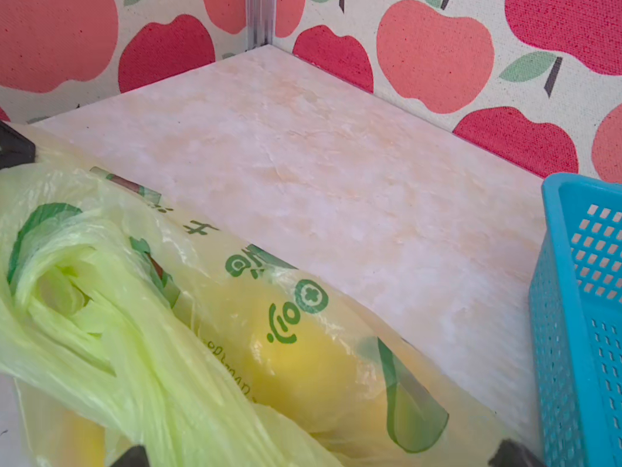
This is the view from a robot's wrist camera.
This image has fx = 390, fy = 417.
1. Report the depth value at the point at column 87, row 306. Answer in a sentence.
The distance between the lens and the point at column 87, row 306 is 163 millimeters.
2. What distance separates the point at column 46, row 338 from the camera? Answer in a sentence.
The point at column 46, row 338 is at a depth of 152 millimeters.
3. The point at column 105, row 83 from the point at column 87, row 306, distance? Answer in a sentence.
The real-world distance between the point at column 105, row 83 and the point at column 87, row 306 is approximately 533 millimeters.
4. I'd like the distance from the camera to the point at column 84, row 169. Answer in a sentence.
The estimated depth of the point at column 84, row 169 from the camera is 218 millimeters.
5. Looking at this photo, is the point at column 105, row 83 or the point at column 210, row 150 farther from where the picture was taken? Answer in a sentence.
Of the pair the point at column 105, row 83 and the point at column 210, row 150, the one farther out is the point at column 105, row 83.
6. Could you estimate how far the point at column 333, row 107 is from the camera? Answer in a sentence.
The distance between the lens and the point at column 333, row 107 is 633 millimeters.
